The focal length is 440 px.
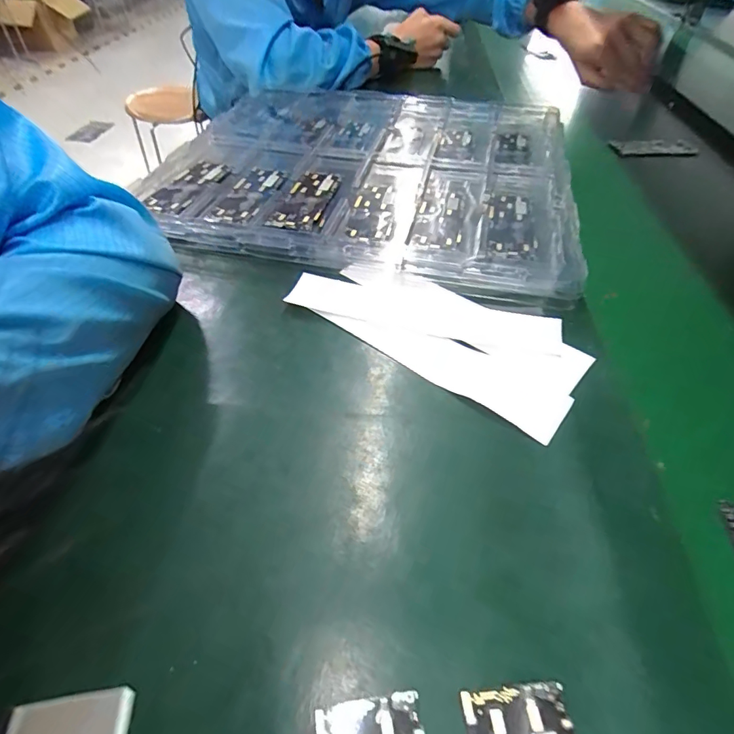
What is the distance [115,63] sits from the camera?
1228 mm

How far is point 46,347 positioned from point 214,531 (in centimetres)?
12.6

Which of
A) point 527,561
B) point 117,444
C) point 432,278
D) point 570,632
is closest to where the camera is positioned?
point 570,632

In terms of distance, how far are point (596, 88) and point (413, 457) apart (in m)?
0.69

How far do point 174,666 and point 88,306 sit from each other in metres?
0.19

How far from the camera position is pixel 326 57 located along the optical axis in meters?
0.69

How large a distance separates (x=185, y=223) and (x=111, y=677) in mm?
343

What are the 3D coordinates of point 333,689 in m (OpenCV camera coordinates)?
(-0.015, 0.139, 0.190)

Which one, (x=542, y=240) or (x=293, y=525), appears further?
(x=542, y=240)

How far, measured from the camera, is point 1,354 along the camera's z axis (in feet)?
0.66

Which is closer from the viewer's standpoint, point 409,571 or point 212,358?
point 409,571

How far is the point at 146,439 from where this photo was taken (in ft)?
0.90

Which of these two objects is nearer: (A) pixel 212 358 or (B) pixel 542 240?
(A) pixel 212 358

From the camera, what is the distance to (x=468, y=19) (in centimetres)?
80.1

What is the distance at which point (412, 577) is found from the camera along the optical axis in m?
0.22

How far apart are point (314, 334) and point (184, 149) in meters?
0.33

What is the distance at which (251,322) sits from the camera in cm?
35.5

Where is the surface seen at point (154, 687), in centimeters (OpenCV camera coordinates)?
(-9.2, 13.8, 19.1)

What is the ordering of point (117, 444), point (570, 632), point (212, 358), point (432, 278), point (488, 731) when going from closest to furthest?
point (488, 731)
point (570, 632)
point (117, 444)
point (212, 358)
point (432, 278)

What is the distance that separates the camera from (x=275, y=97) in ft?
2.19

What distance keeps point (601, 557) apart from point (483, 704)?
0.10 metres

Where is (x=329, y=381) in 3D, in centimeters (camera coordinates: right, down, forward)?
(-2.6, 1.0, 31.0)

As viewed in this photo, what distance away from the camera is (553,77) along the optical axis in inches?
39.31
